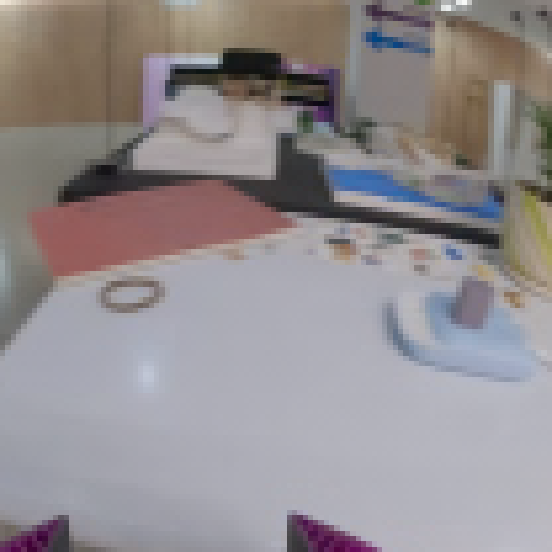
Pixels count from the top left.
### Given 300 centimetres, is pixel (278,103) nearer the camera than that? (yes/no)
yes

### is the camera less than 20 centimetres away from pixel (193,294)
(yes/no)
no

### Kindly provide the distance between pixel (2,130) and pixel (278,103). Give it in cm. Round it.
555 centimetres

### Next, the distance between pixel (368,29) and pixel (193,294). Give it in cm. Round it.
353 centimetres

